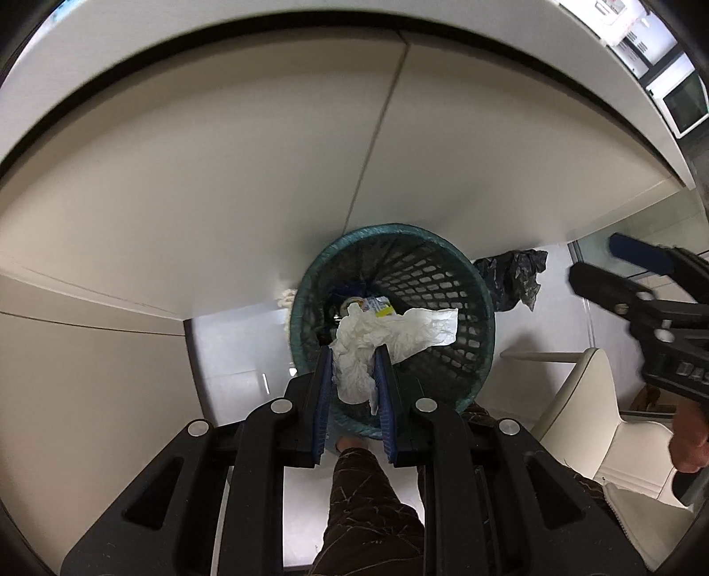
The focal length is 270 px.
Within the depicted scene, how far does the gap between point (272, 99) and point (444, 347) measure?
435 millimetres

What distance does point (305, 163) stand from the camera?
18.6cm

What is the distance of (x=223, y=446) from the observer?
64 mm

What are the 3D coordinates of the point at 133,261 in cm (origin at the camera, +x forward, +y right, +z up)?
(23.9, -25.4, 3.5)

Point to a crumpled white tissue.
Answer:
(390,337)

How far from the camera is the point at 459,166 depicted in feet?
0.753

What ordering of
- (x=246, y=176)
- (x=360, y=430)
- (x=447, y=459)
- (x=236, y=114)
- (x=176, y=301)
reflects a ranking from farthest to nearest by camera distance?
(x=176, y=301) → (x=360, y=430) → (x=246, y=176) → (x=236, y=114) → (x=447, y=459)

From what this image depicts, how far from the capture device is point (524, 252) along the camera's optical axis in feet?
2.669

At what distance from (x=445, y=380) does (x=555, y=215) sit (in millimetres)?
449

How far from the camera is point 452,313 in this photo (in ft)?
0.486

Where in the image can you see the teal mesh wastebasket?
[469,284]

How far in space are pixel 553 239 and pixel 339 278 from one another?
84.1cm

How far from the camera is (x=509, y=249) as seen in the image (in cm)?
79.2

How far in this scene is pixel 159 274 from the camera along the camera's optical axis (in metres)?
0.305

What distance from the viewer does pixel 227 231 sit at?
0.843ft

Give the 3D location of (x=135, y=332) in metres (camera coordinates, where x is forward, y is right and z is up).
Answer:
(0.422, -0.442, -0.083)

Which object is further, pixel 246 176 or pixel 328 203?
pixel 328 203

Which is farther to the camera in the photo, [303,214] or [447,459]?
[303,214]

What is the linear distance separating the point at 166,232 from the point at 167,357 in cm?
46.9
